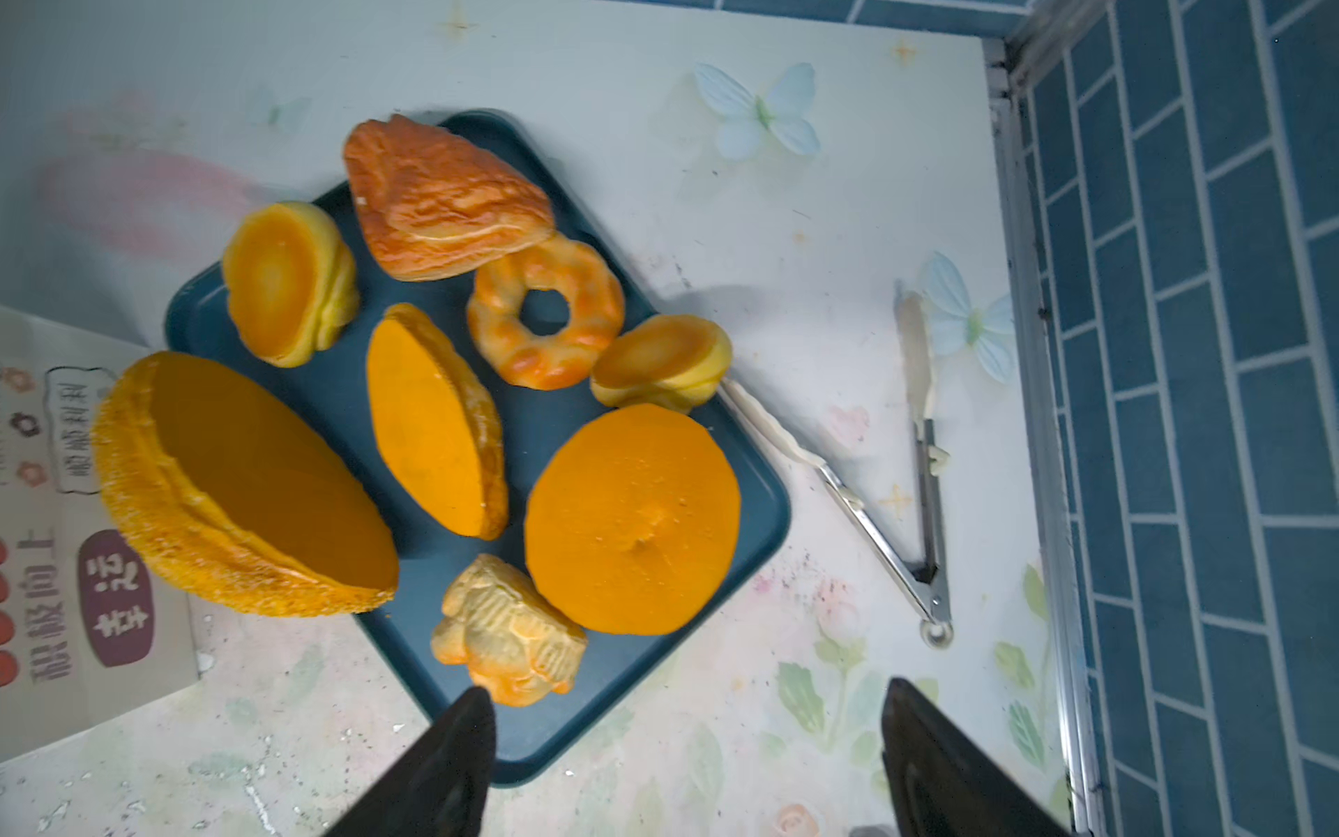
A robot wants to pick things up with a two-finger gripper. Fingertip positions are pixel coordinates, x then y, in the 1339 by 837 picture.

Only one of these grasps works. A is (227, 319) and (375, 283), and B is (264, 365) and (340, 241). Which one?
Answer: A

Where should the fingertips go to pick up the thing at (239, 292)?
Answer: [[220, 296], [372, 277]]

